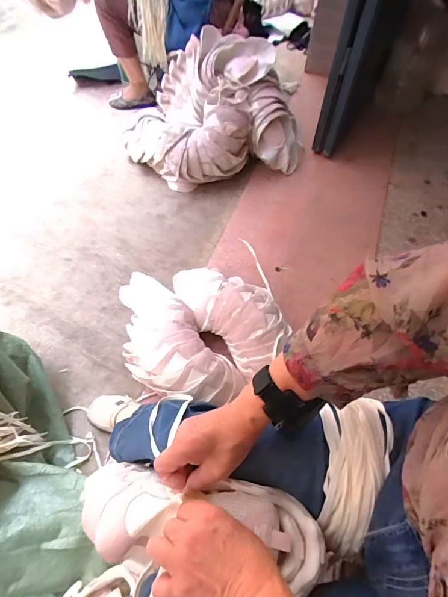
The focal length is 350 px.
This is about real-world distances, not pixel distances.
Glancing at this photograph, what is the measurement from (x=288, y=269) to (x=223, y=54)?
0.800m

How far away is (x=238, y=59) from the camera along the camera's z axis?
1.253 meters

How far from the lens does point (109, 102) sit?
1777 mm

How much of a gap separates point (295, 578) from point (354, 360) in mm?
233

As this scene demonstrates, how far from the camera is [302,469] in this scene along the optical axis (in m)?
0.393

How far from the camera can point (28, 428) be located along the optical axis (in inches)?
30.58

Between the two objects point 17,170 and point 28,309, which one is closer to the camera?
point 28,309

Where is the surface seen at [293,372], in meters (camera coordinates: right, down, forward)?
(0.067, 0.072, 0.334)

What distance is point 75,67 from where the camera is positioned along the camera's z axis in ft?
5.939

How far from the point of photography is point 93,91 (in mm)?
1854

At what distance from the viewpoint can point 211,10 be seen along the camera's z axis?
1.423 meters

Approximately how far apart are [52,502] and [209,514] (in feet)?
1.759

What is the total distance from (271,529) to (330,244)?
988mm

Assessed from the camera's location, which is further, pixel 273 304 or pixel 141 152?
pixel 141 152

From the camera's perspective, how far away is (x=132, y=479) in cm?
47.5

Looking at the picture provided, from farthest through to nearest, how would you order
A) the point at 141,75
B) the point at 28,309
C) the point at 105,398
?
the point at 141,75 → the point at 28,309 → the point at 105,398

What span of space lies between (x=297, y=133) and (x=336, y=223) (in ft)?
1.658

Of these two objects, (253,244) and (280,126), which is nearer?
(253,244)

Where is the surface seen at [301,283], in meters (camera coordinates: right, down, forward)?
(0.249, -0.048, 1.116)

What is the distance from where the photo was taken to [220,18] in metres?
1.471

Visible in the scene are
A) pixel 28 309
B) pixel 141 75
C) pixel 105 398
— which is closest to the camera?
pixel 105 398

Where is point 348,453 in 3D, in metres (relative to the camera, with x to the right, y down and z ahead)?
(0.139, 0.172, 0.385)

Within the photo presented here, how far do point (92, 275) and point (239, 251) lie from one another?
498mm
